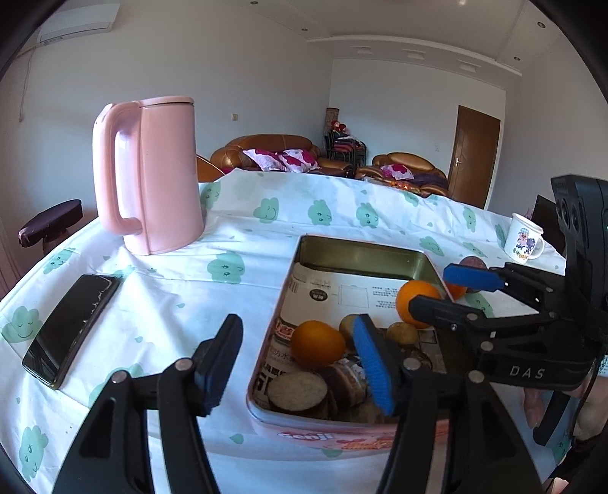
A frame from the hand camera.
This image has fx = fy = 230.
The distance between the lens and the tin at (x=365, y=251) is 26 centimeters.
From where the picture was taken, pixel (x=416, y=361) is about 7 centimeters away.
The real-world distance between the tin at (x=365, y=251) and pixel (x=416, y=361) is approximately 19 centimeters.
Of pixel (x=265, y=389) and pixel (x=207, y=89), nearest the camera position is pixel (x=265, y=389).
